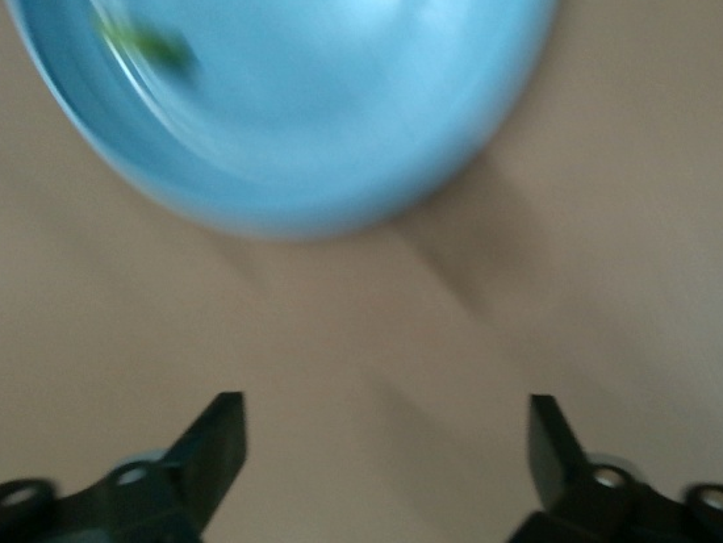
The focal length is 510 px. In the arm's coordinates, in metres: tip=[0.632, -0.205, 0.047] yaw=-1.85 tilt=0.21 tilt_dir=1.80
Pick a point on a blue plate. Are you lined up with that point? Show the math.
Blue plate: pixel (366, 44)
Going straight down, the gripper lands at: (418, 354)
Offset right in the picture ~ -0.016 m
Offset up in the picture ~ 0.125 m
Picture right, in the arm's axes = (cos(yaw), sin(yaw)) = (cos(-1.85), sin(-1.85)) = (-0.276, -0.961)
Picture up, in the arm's axes = (-sin(yaw), cos(yaw)) = (0.961, -0.276)
Move = offset right * picture right + offset up * picture up = -0.016 * (-0.276, -0.961) + 0.125 * (0.961, -0.276) = (0.125, -0.019) m
Goal = tip + move = (0.632, -0.205) + (0.125, -0.019) = (0.757, -0.224) m
Length of the move = sqrt(0.125**2 + (-0.019)**2) = 0.126 m
Lined up (within 0.02 m)? 0.126 >= 0.02, so no
